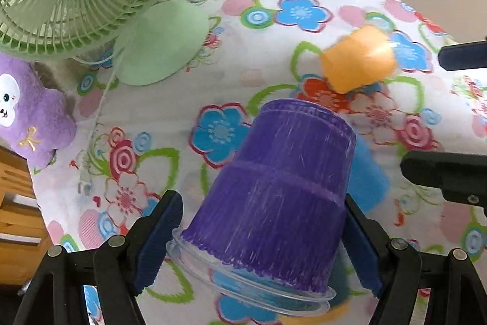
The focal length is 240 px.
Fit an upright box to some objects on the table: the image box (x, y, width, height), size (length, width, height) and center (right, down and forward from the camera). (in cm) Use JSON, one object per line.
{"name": "orange cup", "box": [320, 25, 77, 69], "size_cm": [7.6, 5.4, 6.5], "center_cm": [12.5, -10.1, 22.3]}

